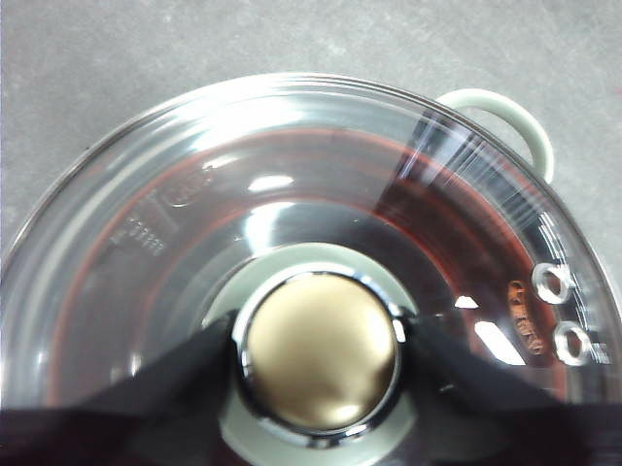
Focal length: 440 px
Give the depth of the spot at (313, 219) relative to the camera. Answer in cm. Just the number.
19.9

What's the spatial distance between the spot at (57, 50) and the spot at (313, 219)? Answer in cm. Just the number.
31.2

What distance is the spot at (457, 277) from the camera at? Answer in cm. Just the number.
19.9

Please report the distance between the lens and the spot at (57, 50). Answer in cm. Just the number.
37.1

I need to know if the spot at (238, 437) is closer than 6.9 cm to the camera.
no

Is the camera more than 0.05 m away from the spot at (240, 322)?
yes

